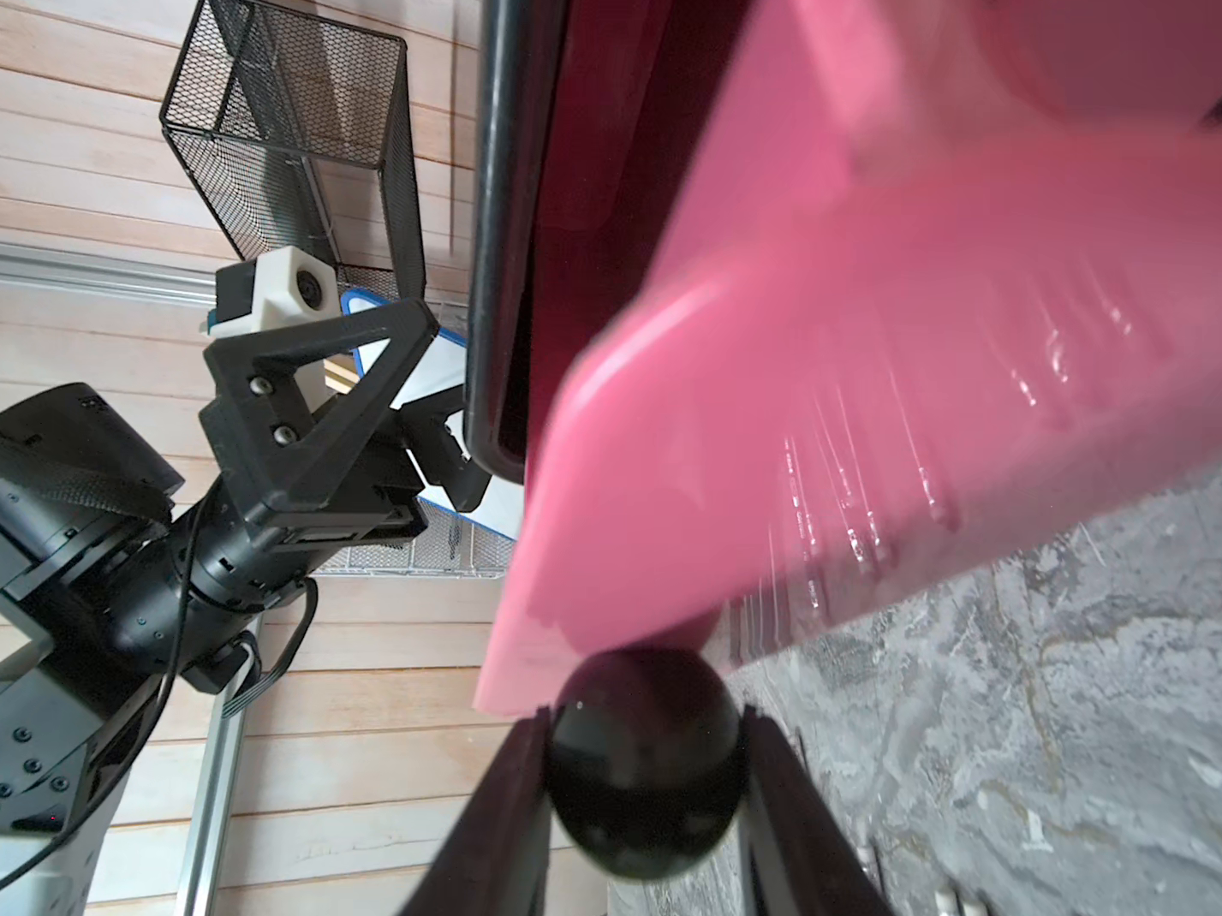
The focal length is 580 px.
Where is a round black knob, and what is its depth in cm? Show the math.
Location: (644, 764)
Endpoints: (546, 764), (743, 764)
Apparent span = 743 − 546 = 197 px
Real span ≈ 2.8 cm
Distance = focal length × real span ÷ apparent span = 580 × 2.8 ÷ 197 = 8.2 cm
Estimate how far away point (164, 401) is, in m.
0.721
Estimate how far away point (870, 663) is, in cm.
27.2
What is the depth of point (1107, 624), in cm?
17.4
